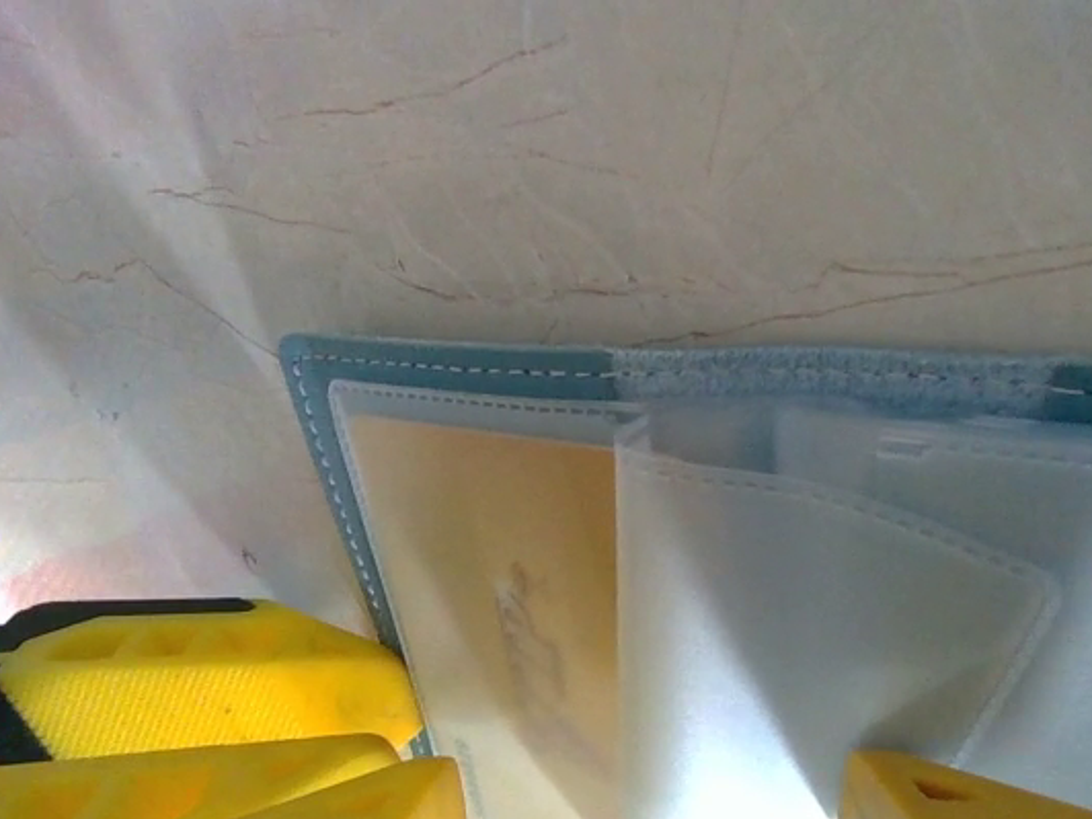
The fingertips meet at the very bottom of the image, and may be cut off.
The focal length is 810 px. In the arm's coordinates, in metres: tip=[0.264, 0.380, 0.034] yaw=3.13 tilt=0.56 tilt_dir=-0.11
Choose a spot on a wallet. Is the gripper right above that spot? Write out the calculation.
Wallet: pixel (668, 579)
Going straight down, the gripper lands at: (677, 767)
Error right in the picture ≈ 0.000 m
Error up in the picture ≈ 0.025 m
Picture right, in the arm's axes = (cos(yaw), sin(yaw)) = (cos(3.13), sin(3.13)) = (-1.000, 0.012)
Picture up, in the arm's axes = (-sin(yaw), cos(yaw)) = (-0.012, -1.000)
Move = error right · picture right + error up · picture up = 0.000 · (-1.000, 0.012) + 0.025 · (-0.012, -1.000) = (0.000, -0.025) m
Target = tip + move = (0.264, 0.380) + (0.000, -0.025) = (0.264, 0.355) m
Distance to move = √(0.000² + (-0.025)²) = 0.025 m
Lined up (within 0.02 m)? 0.025 ≥ 0.02, so no
